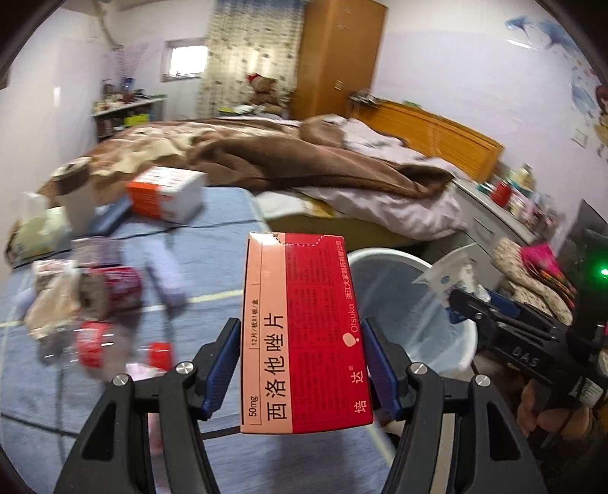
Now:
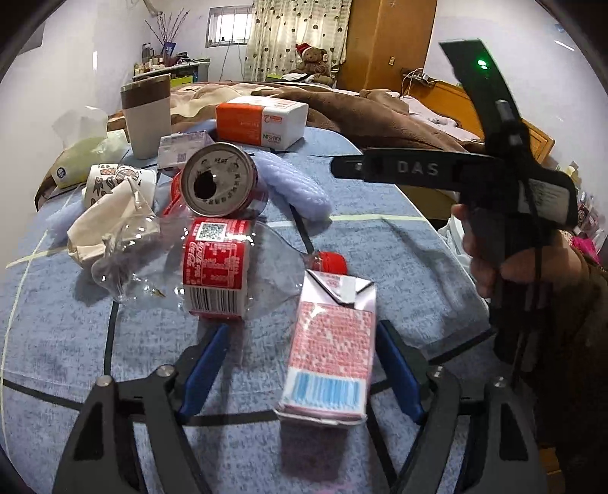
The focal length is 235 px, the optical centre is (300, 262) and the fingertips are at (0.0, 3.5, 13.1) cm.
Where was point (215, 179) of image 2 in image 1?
[90, 298]
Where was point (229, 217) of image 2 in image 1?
[101, 322]
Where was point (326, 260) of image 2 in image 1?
[154, 349]
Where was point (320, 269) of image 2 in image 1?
[149, 356]
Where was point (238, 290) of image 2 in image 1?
[102, 369]
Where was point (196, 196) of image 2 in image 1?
[83, 305]
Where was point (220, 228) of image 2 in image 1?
[92, 334]
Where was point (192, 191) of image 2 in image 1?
[82, 303]
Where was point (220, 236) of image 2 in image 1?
[91, 339]
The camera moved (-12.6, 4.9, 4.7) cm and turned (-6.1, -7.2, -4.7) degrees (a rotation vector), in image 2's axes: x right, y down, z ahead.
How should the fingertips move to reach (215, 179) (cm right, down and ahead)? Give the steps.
Match in image 1: (90, 298)
Lens distortion: too large to triangulate
Estimated depth ≈ 12.9 cm
Right of the camera ≈ -5.1 cm
Down from the camera ≈ -5.0 cm
From the fingertips = (right, down, depth) − fingertips = (-5.1, -5.0, 12.9) − (0.0, 3.5, 13.1) = (-5.1, -8.5, -0.2) cm
Between the fingers? no
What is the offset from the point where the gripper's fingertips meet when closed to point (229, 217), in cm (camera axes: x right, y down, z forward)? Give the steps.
Match in image 1: (101, 322)
Lens distortion: too large to triangulate
Estimated depth ≈ 13.6 cm
Right of the camera ≈ -4.3 cm
Down from the camera ≈ -2.7 cm
From the fingertips = (right, down, depth) − fingertips = (-4.3, -2.7, 13.6) − (0.0, 3.5, 13.1) = (-4.3, -6.2, 0.5) cm
Between the fingers? no
